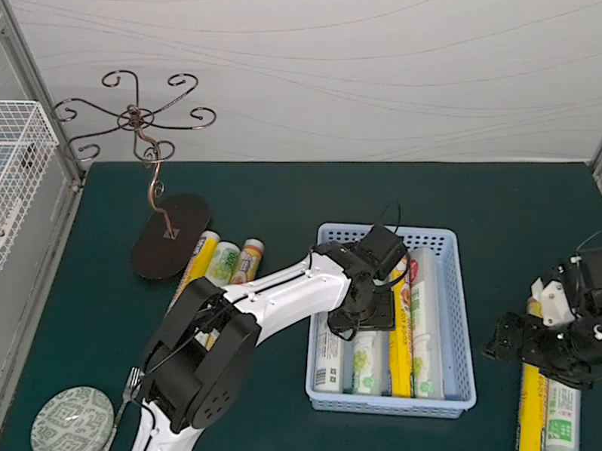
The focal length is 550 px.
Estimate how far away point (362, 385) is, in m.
0.868
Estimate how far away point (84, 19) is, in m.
0.986
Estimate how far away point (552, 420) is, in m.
0.844
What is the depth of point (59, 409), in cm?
84.8
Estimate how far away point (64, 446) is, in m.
0.836
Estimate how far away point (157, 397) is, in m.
0.574
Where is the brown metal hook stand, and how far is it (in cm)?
(163, 250), 107.6 cm
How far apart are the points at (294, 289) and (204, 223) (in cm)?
53.2
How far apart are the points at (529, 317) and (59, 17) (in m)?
0.919
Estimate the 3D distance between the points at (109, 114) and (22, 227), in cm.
23.8
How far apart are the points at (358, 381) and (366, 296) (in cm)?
19.2
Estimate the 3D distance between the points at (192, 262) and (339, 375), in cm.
34.7
